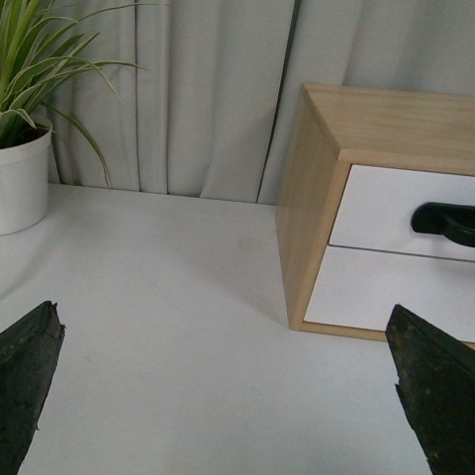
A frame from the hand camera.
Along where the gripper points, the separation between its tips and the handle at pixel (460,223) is 206 millimeters.
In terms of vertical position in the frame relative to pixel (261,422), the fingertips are further up.
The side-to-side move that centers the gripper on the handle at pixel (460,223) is 218 millimeters right.
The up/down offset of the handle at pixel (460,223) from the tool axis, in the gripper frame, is 79 millimeters down.
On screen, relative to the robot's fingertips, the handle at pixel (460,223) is higher.
